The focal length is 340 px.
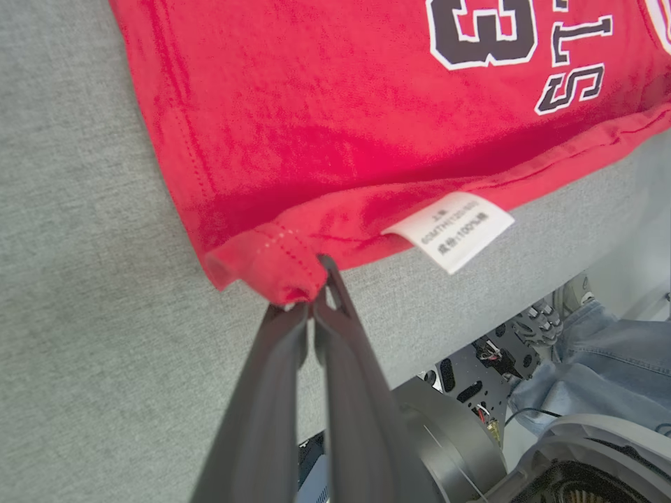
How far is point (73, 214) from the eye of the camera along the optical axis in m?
0.125

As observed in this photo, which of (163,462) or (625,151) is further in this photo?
(625,151)

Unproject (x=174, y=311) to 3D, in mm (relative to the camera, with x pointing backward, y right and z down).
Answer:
(-148, -70, 26)

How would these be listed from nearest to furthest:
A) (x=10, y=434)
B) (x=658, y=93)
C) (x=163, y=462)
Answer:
(x=10, y=434)
(x=163, y=462)
(x=658, y=93)

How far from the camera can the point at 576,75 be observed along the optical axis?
23.1 centimetres

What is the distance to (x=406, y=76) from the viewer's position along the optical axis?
0.574 ft

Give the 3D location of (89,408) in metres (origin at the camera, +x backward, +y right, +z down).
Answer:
(-0.142, -0.105, 0.067)

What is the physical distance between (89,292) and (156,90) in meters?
0.084

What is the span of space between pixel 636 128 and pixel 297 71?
0.787ft

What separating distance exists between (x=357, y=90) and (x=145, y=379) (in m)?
0.165

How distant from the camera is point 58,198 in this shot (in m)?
0.122

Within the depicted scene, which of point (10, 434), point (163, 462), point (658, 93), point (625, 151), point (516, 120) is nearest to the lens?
point (10, 434)

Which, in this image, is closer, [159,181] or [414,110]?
[159,181]

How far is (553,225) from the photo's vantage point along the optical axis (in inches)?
9.89

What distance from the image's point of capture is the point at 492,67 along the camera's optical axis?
0.649ft

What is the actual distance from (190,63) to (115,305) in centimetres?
10.2

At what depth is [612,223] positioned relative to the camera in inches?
11.37

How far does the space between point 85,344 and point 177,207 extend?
68 mm

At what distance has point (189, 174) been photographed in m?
0.137

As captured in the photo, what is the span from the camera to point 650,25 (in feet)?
0.839

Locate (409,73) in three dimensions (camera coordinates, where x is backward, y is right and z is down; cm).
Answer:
(-17.5, 3.8, -9.2)

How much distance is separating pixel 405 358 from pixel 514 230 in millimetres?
110
